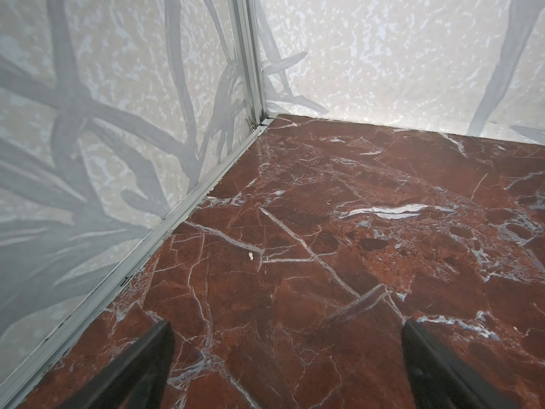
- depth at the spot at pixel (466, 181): 26.3 cm
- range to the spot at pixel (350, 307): 18.3 cm
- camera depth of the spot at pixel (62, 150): 23.4 cm
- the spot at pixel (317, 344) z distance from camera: 16.8 cm
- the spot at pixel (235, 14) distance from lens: 38.1 cm
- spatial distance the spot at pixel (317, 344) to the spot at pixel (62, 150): 28.5 cm
